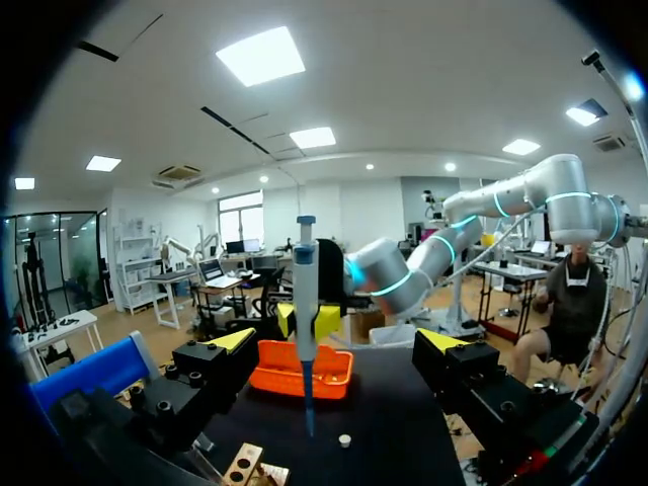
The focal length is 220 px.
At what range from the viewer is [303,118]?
2309 mm

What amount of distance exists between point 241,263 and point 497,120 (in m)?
6.165

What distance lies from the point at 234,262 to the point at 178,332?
3.203 metres

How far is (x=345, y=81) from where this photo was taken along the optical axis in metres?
1.595

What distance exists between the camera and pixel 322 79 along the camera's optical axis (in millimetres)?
1542

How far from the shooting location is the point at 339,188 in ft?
17.121

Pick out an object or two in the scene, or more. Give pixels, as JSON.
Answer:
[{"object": "rack", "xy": [245, 467]}, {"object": "stopper", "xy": [344, 440]}]

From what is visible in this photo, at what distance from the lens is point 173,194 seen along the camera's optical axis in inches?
157.03

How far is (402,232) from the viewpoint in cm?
516.4

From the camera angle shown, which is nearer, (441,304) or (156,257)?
(441,304)

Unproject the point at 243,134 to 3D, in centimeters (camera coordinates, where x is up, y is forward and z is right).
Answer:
(163.0, 242.1, -124.7)

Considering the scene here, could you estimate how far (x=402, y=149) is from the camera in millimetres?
3473

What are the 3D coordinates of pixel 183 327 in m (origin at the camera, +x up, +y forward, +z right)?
(-1.078, 2.426, -2.193)

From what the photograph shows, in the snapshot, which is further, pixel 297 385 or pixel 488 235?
pixel 488 235

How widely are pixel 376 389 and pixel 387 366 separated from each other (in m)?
0.116

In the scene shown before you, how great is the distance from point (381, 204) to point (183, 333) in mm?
4923

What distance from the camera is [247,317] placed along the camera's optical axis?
2.488 m

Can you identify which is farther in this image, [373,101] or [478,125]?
[478,125]
